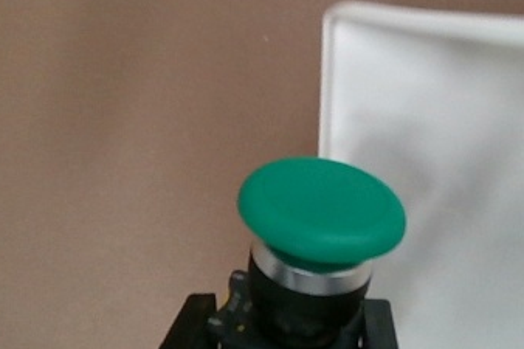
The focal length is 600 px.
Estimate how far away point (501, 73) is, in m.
0.252
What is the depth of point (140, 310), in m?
0.342
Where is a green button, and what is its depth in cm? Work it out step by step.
Position in the image: (318, 210)
Edge pixels: (240, 202), (404, 220)
Span in pixels = √((404 - 240)² + (220 - 202)²) = 165 px
Physical span ≈ 3.9 cm
Distance = focal length × physical span / span in pixels = 600 × 3.9 / 165 = 14.2 cm
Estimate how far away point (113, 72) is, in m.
0.303
